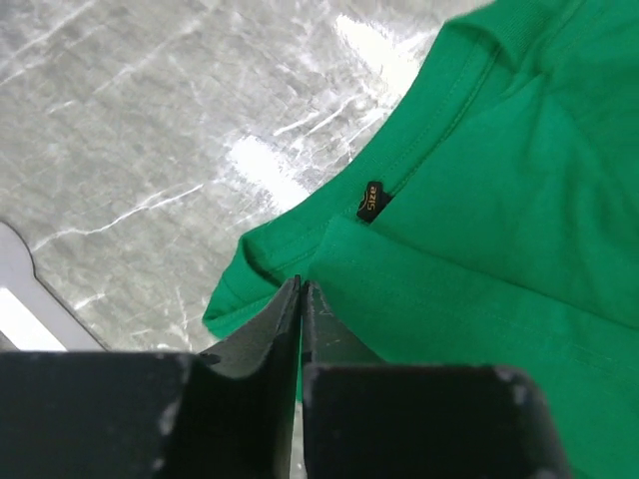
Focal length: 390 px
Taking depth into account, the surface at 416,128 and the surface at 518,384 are 0.16 metres apart.
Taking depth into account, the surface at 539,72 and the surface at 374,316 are 0.13 metres apart.
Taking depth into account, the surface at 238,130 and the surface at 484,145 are 0.12 metres apart.
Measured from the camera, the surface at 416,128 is 0.17 metres away.
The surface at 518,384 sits 0.03 metres from the camera.
